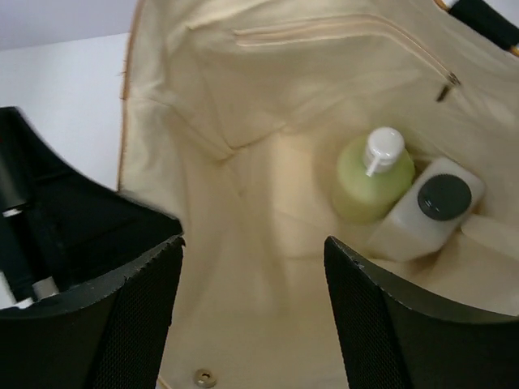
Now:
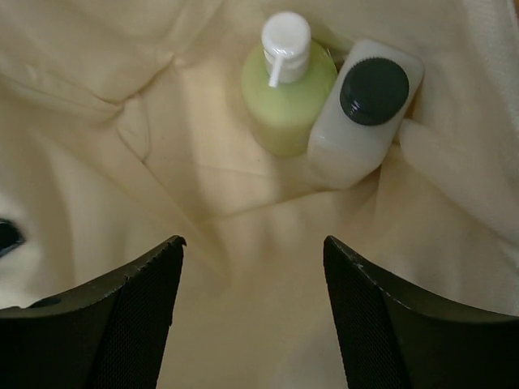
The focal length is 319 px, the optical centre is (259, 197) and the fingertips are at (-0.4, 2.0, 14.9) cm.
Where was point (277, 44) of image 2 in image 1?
[378, 148]
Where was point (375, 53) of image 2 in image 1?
[451, 172]
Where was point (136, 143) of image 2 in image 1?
[238, 181]
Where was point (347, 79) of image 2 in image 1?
[426, 183]
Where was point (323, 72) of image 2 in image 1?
[405, 171]
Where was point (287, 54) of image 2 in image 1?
[384, 156]
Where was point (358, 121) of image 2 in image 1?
[428, 214]
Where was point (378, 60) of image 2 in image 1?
[452, 176]
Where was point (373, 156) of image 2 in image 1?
[434, 242]
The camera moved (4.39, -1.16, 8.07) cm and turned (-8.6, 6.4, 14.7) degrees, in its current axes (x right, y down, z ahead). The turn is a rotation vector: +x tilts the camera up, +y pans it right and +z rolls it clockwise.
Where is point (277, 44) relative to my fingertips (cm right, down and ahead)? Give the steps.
Same point in image 1: (378, 148)
Lens distortion: small
Without the rotation = (378, 148) rotated by (8.6, -6.4, -14.7) degrees = (321, 76)
Shift in x = 321 − 277 = 44 px
Pixels from centre = 321 − 259 = 62 px
Depth = (focal length × move right − pixels from centre × move ahead) ÷ shift = (319 × 4.39 − 62 × 8.07) ÷ 44 = (1400.41 − 500.34) ÷ 44 = 900.07 ÷ 44 = 20.5 cm
Right of the camera = (x − centre x) × depth ÷ focal length = (277 − 259) × 20.5 ÷ 319 = 1.2 cm
Down from the camera = (y − centre y) × depth ÷ focal length = (44 − 197) × 20.5 ÷ 319 = -9.8 cm
Offset = (right, down, depth) − fingertips = (1.2, -9.8, 20.5) − (-0.4, 2.0, 14.9) = (1.6, -11.8, 5.6) cm
Between the fingers? no
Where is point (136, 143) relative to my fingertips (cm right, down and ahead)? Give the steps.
Same point in image 1: (238, 181)
Lens distortion: small
Without the rotation = (238, 181) rotated by (8.6, -6.4, -14.7) degrees = (192, 143)
Shift in x = 192 − 136 = 56 px
Pixels from centre = 192 − 259 = -67 px
Depth = (focal length × move right − pixels from centre × move ahead) ÷ shift = (319 × 4.39 − (-67) × 8.07) ÷ 56 = (1400.41 − (-540.69)) ÷ 56 = 1941.1 ÷ 56 = 34.7 cm
Right of the camera = (x − centre x) × depth ÷ focal length = (136 − 259) × 34.7 ÷ 319 = -13.4 cm
Down from the camera = (y − centre y) × depth ÷ focal length = (143 − 197) × 34.7 ÷ 319 = -5.9 cm
Offset = (right, down, depth) − fingertips = (-13.4, -5.9, 34.7) − (-0.4, 2.0, 14.9) = (-13.0, -7.9, 19.8) cm
Between the fingers? no
